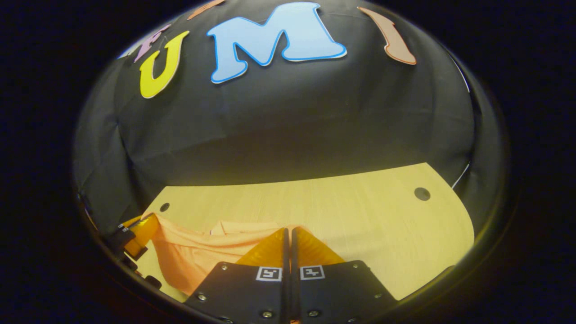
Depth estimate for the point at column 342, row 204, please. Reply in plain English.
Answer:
The depth is 29.5 cm.
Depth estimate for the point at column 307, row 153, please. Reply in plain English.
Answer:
The depth is 36.1 cm.
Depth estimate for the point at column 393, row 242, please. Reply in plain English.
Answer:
The depth is 17.8 cm.
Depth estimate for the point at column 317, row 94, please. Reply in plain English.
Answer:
The depth is 28.3 cm.
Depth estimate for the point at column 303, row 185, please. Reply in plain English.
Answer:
The depth is 37.4 cm.
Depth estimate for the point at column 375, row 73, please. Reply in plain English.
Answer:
The depth is 23.3 cm.
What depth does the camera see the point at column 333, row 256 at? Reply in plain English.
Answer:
Roughly 8.3 cm from the viewpoint.
